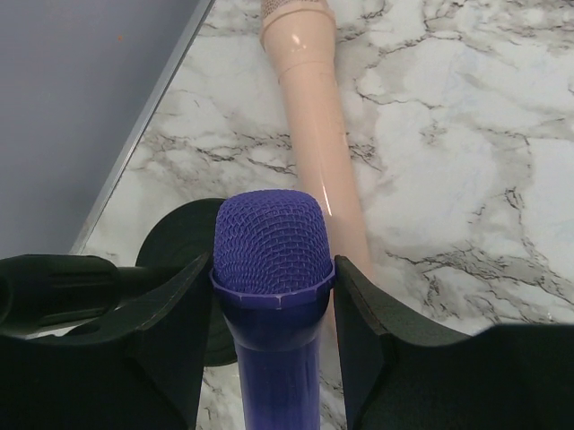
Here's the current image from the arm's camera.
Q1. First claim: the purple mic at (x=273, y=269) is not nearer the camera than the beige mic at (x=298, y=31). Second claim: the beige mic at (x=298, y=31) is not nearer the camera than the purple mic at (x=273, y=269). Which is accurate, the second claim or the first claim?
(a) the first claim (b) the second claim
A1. b

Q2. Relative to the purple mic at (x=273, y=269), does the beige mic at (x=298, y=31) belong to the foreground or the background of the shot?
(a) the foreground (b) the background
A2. b

